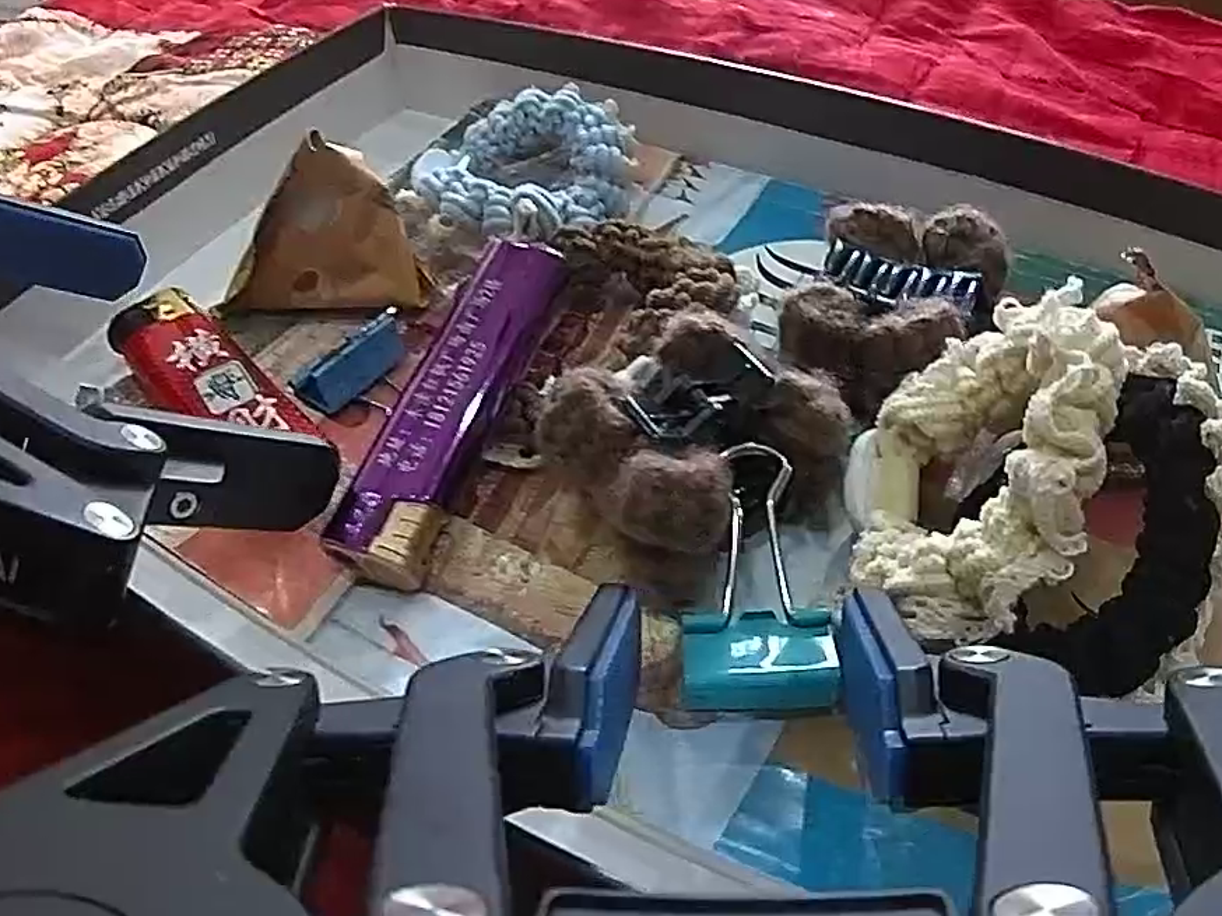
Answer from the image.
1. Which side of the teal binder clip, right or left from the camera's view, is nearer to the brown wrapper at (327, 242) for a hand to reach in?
Left.
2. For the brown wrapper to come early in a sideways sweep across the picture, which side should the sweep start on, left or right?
Left.
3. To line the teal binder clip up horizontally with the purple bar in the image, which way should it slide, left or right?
Left.
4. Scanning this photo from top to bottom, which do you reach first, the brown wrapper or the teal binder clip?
The brown wrapper.
